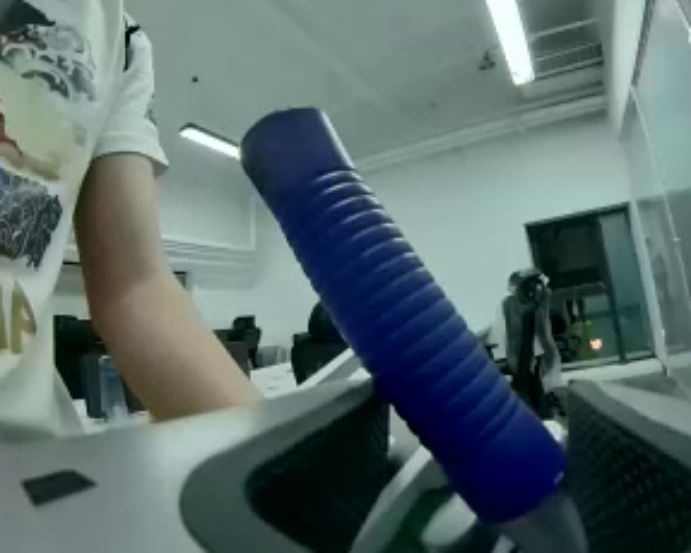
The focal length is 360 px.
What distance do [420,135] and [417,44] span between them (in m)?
1.413

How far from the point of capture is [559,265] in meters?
3.966

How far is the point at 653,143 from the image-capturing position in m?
1.875

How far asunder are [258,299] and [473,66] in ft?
16.022

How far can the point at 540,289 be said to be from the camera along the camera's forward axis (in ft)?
8.747

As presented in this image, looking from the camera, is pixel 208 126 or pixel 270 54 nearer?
pixel 270 54

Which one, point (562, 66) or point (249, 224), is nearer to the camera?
point (562, 66)

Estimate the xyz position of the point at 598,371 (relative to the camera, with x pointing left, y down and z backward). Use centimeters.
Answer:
(-287.1, 127.6, -361.8)

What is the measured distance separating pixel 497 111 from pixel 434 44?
123.8 cm

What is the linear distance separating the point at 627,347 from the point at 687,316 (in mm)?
1910

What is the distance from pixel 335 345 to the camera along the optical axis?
166.4cm

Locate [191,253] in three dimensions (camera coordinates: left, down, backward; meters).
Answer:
(2.268, -0.283, -5.528)

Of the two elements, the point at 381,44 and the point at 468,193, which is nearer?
the point at 381,44

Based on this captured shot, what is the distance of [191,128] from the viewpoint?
3.750 metres

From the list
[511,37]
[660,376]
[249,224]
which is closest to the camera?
[511,37]

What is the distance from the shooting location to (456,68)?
369.5cm

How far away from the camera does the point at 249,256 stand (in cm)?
637.7

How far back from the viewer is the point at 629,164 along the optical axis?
2.901 metres

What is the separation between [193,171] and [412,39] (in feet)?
12.418

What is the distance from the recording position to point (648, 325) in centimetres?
339.9

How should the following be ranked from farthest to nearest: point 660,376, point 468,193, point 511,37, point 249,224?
point 249,224, point 468,193, point 660,376, point 511,37

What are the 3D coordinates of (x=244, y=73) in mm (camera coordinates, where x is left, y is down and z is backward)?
(1260, -2199, -3835)

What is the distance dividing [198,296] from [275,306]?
1193 mm
